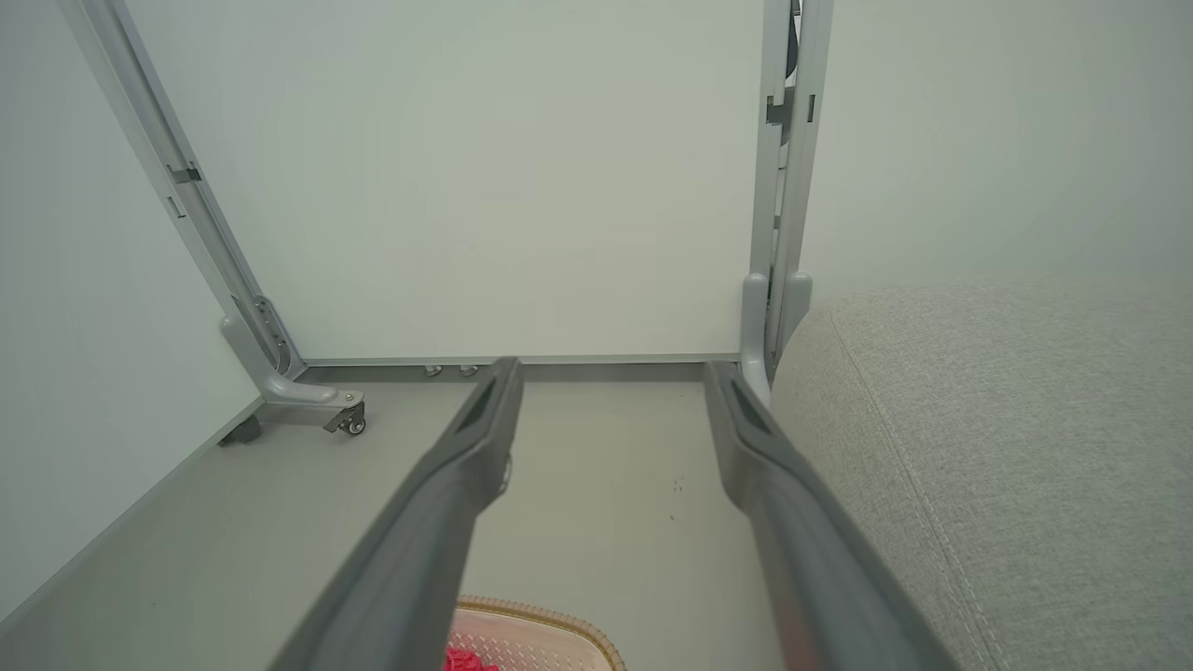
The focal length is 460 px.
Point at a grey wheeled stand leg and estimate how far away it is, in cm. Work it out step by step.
Position in the image: (287, 394)
Edge pixels: (232, 348), (362, 430)
Size in the image = sqrt((362 - 232)^2 + (430 - 348)^2) = 154 px
Real size: about 28.0 cm
Distance = focal length * real size / size in the image = 460 * 28.0 / 154 = 83.6 cm
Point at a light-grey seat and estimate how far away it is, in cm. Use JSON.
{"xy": [983, 402], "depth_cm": 29.7}
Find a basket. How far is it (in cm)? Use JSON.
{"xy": [524, 636], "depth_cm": 43.0}
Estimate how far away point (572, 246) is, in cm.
78.3
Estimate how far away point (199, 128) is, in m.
0.760
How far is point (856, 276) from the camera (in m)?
0.738
